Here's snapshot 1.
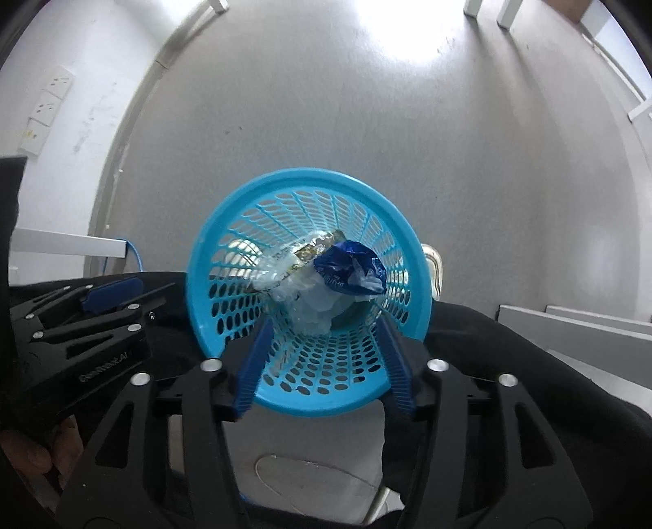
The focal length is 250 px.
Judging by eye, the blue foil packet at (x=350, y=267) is 36.1cm from the camera.
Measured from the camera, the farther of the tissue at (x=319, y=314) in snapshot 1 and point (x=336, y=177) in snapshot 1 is the tissue at (x=319, y=314) in snapshot 1.
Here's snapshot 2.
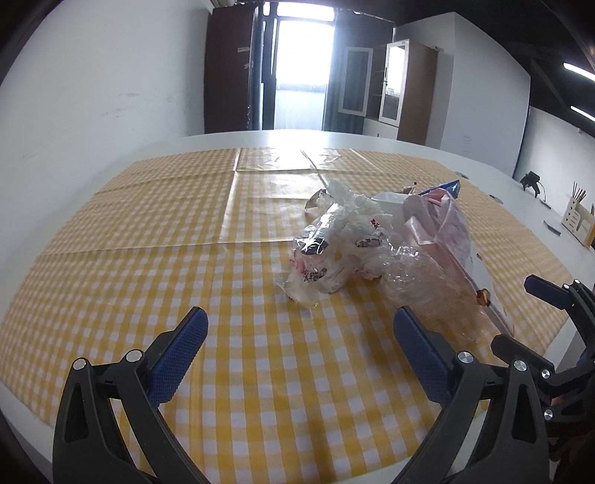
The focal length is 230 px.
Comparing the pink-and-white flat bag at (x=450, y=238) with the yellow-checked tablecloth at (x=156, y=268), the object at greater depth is the yellow-checked tablecloth.
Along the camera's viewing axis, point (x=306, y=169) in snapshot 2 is 52.5cm out.
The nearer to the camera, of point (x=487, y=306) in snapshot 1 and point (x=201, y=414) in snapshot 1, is point (x=201, y=414) in snapshot 1.
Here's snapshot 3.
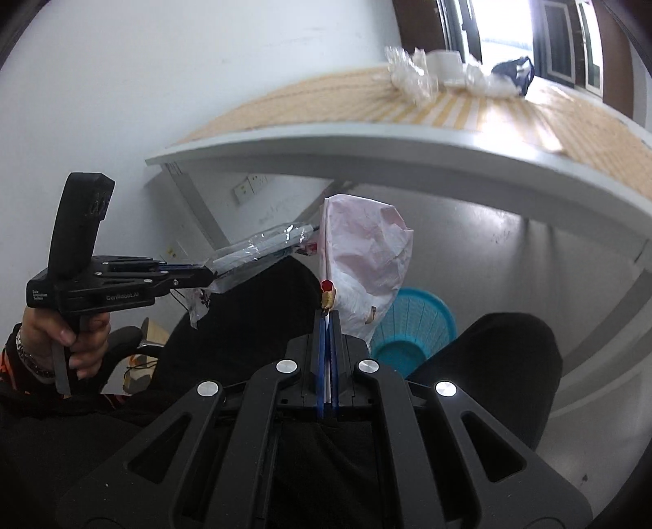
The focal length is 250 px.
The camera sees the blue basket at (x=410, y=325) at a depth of 74.1cm.
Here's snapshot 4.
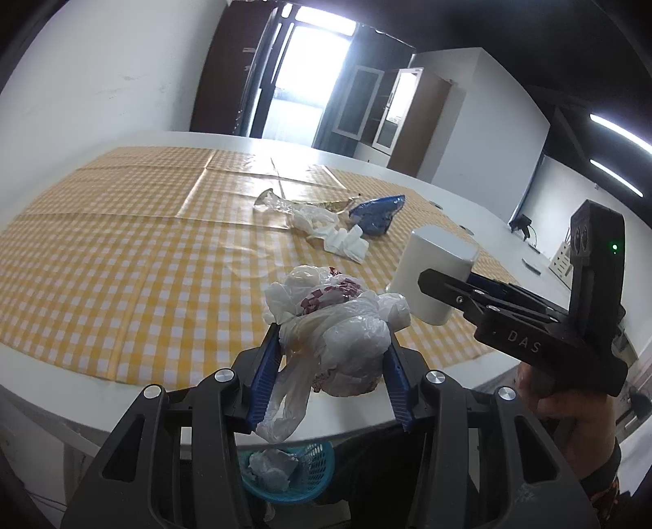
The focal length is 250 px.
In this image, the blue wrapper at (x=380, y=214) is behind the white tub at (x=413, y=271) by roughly 25.1cm.
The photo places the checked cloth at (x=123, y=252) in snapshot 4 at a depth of 22.9cm.
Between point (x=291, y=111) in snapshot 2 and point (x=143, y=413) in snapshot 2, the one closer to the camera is point (x=143, y=413) in snapshot 2.
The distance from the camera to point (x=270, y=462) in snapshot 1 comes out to 48.9cm.
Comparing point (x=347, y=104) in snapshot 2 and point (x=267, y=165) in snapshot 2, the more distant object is point (x=347, y=104) in snapshot 2.
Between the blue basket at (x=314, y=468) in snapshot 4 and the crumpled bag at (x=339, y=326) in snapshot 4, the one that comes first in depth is the crumpled bag.
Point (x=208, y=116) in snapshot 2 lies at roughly 191.7cm from the camera.
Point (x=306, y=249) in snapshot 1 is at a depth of 37.8cm.
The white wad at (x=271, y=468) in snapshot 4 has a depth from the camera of 57.3cm.
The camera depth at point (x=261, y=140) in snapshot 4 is 101.0cm.
